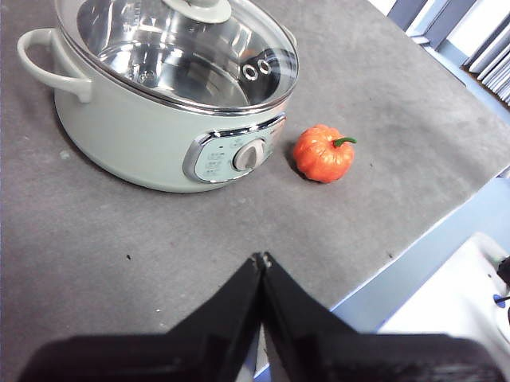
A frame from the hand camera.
Q1. Left/right offset of the pot near (152,128) with respect to the end effector?
A. 94 millimeters right
B. 94 millimeters left
A1. B

Q2. Advance the TCP 300 millimeters along its approach direction: would it remain short of the pot near (152,128)?
A. Yes
B. No
A2. B

